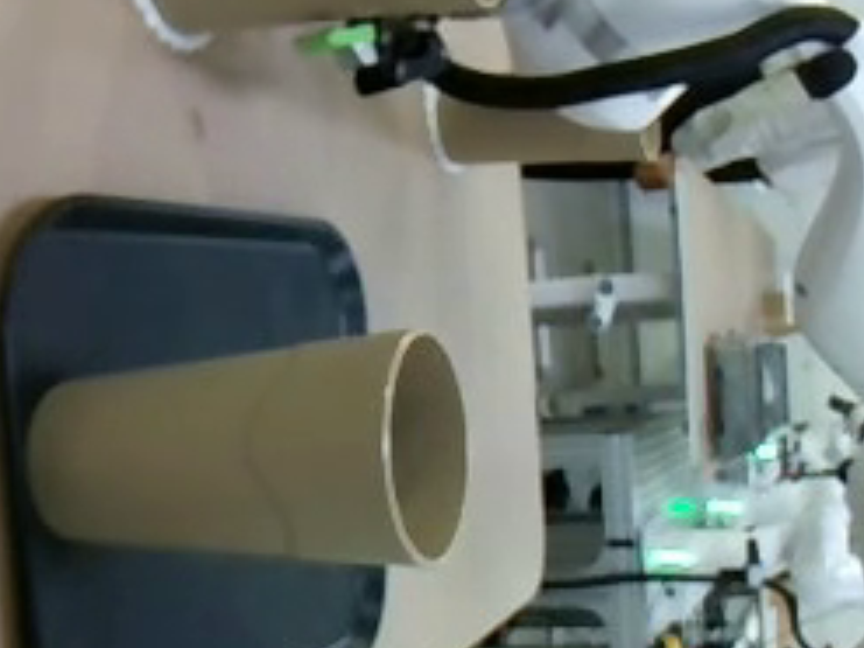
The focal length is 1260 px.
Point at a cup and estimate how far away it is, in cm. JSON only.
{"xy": [320, 450], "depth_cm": 42.2}
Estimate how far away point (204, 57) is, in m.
0.61
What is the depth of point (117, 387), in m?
0.47
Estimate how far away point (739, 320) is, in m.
2.71
